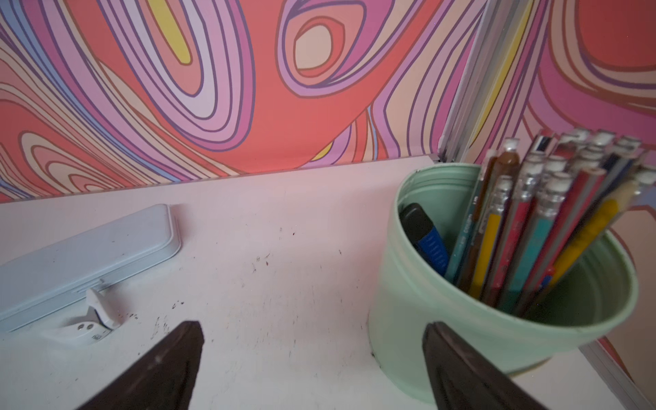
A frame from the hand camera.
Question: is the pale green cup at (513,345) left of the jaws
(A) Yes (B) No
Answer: (B)

